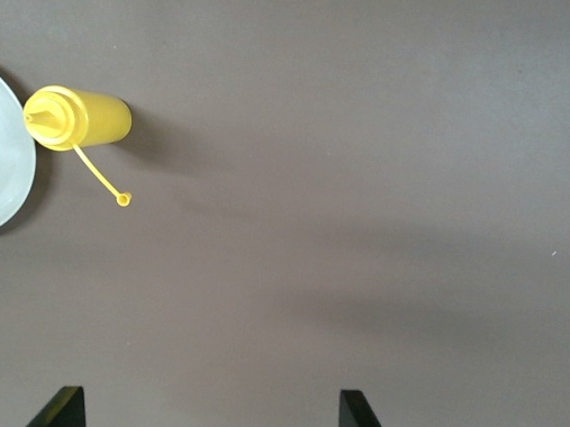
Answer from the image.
Looking at the gripper, is the yellow squeeze bottle off to its left or its right? -> Hmm, left.
Does the TCP fall short of the yellow squeeze bottle after 32 centimeters along its heading? Answer yes or no. -> no
Vertically, in the gripper's view, how far is the yellow squeeze bottle from the jaws' center line? -> 13.1 centimeters up.
